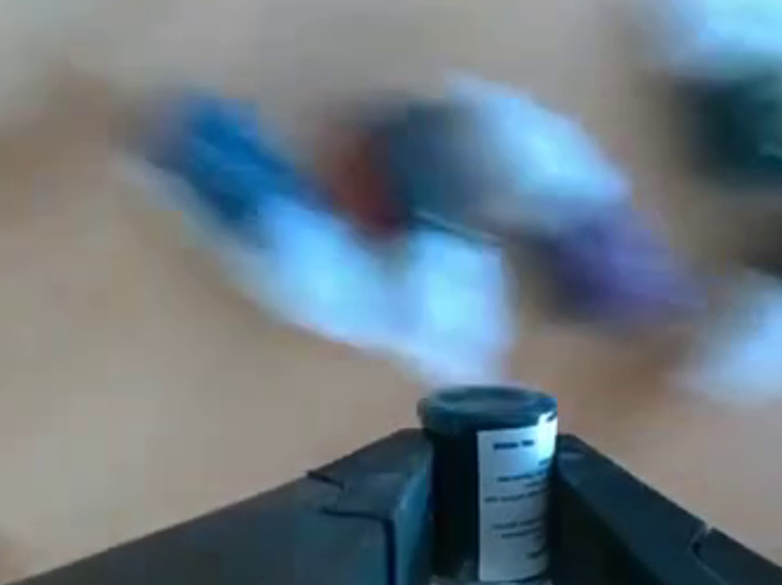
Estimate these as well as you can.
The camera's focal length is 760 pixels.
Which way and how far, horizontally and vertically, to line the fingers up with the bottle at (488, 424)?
0.003 m to the left / 0.015 m up
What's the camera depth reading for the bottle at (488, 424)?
0.087 m
